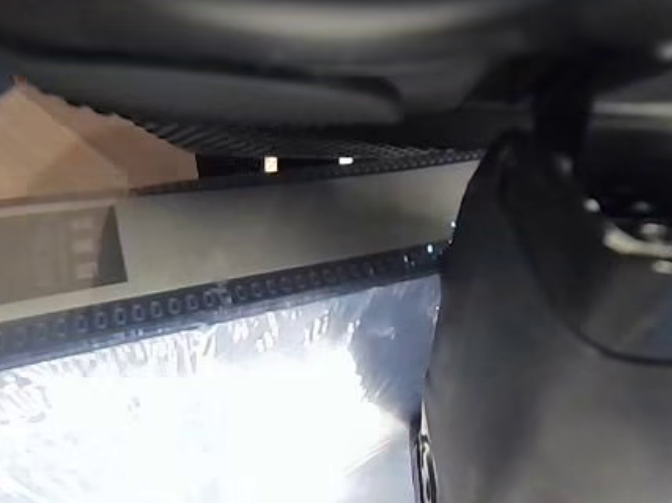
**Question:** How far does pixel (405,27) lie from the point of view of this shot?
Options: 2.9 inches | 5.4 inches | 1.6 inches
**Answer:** 1.6 inches

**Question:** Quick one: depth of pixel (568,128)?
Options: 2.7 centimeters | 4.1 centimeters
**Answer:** 4.1 centimeters

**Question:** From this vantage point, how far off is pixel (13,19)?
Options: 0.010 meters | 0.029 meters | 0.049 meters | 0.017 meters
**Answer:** 0.049 meters

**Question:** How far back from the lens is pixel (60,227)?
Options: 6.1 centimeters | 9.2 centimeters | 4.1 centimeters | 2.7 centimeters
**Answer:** 9.2 centimeters

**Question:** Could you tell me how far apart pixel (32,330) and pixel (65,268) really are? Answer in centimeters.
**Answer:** 1.4 centimeters

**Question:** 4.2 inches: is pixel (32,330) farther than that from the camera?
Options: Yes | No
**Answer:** No

